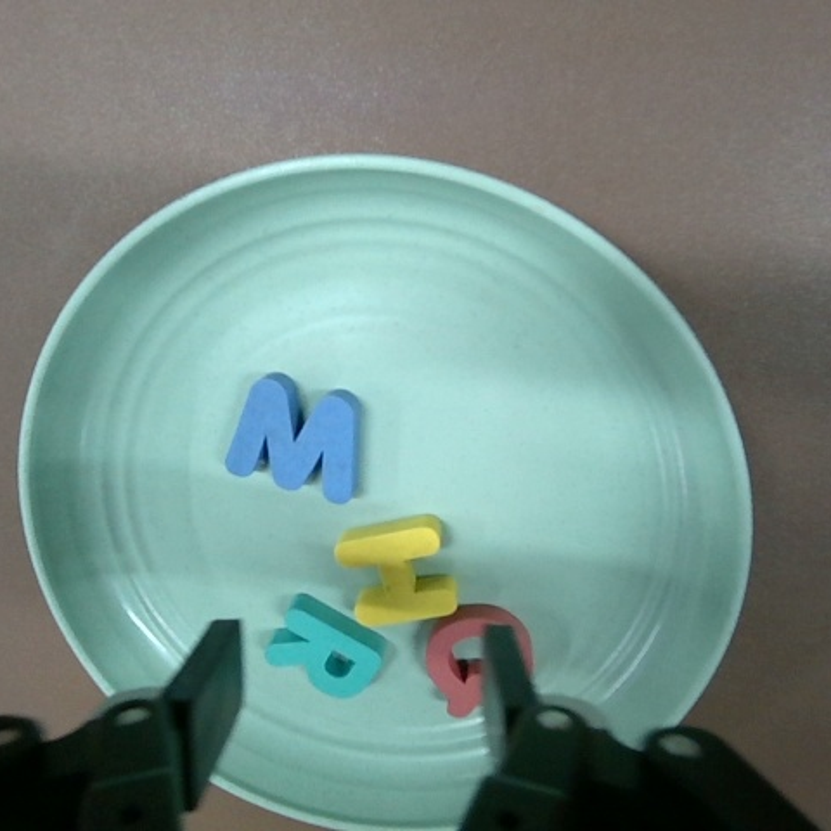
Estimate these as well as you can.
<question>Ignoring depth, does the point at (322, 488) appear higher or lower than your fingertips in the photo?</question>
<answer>The point at (322, 488) is higher in the photo.</answer>
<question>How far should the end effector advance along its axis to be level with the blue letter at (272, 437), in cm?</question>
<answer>Close to 3.3 centimeters.</answer>
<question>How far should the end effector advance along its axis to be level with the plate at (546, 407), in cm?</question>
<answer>Close to 2.7 centimeters.</answer>
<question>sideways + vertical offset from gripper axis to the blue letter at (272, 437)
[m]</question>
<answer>Shift 0.027 meters to the left and 0.056 meters up.</answer>
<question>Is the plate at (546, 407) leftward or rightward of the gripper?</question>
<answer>I'd say right.</answer>
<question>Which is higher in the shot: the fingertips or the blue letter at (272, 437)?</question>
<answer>In the shot, the blue letter at (272, 437) appears higher than the fingertips.</answer>
